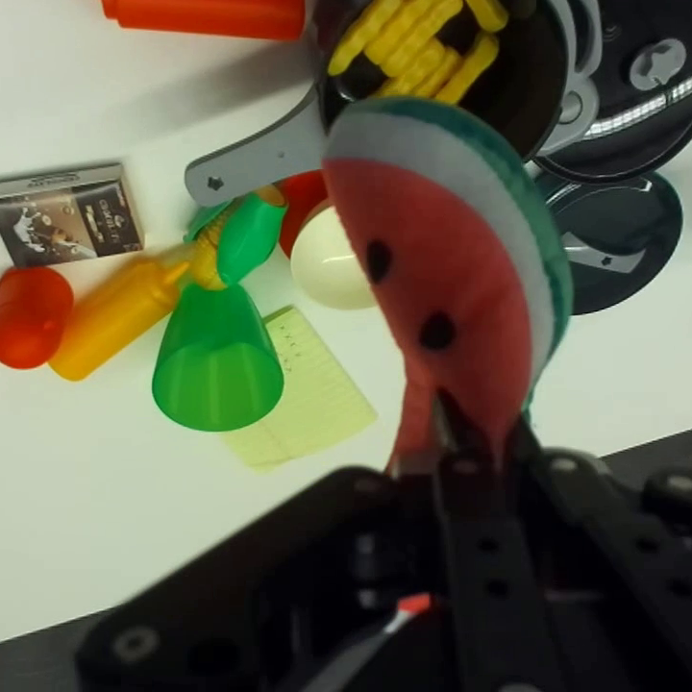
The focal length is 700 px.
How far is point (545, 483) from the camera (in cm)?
12.2
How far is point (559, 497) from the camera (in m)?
0.12
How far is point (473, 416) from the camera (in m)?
0.14
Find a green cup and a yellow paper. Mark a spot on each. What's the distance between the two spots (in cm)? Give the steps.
Green cup: at (218, 378), depth ≈ 46.4 cm
Yellow paper: at (321, 414), depth ≈ 55.5 cm
Offset across the image ≈ 7.3 cm
Depth offset = 55.5 - 46.4 = 9.1 cm
Total distance = √(offset across the image² + depth offset²) = √(7.3² + 9.1²) = 11.7 cm
